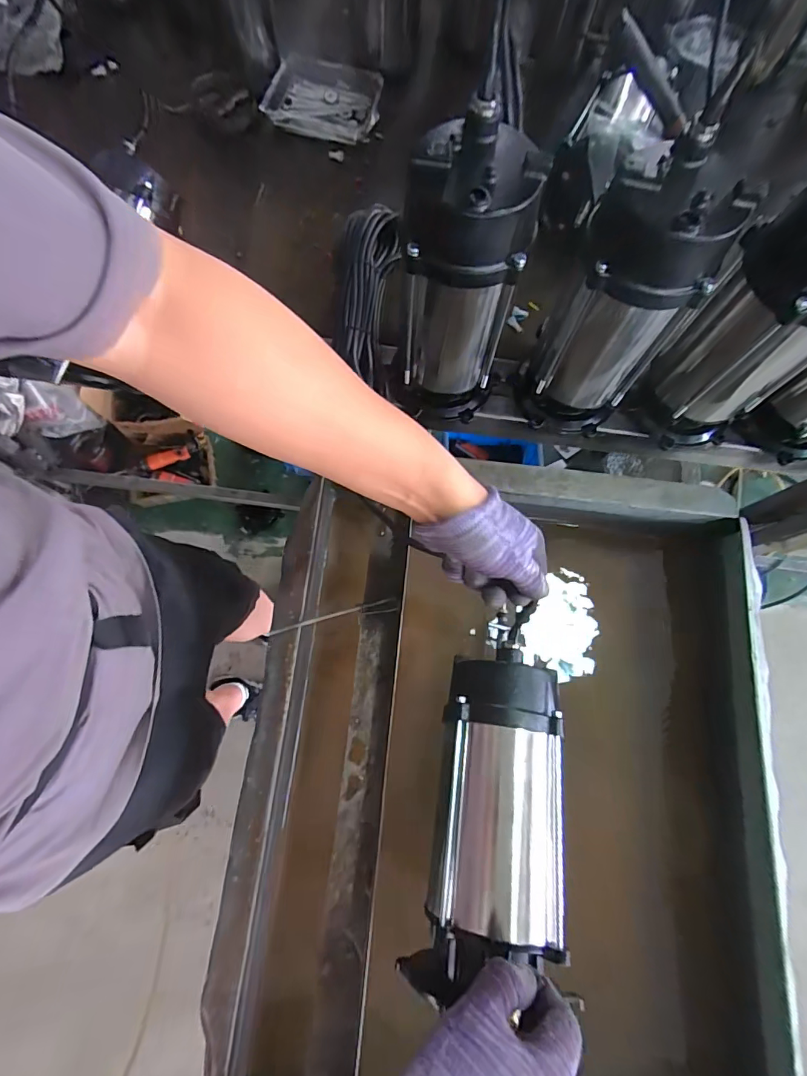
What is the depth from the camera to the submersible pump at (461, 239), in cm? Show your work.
Edge pixels: (492, 102), (430, 410)
Physical size across the view: about 34.2 cm
Size in the image = sqrt((492 - 430)^2 + (410 - 102)^2) = 314 px
Focal length: about 450 px
Distance = focal length * physical size / size in the image = 450 * 34.2 / 314 = 49.0 cm
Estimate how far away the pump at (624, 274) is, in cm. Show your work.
Edge pixels: (711, 126), (539, 419)
Physical size across the view: about 37.2 cm
Size in the image = sqrt((711 - 539)^2 + (419 - 126)^2) = 340 px
Distance = focal length * physical size / size in the image = 450 * 37.2 / 340 = 49.2 cm
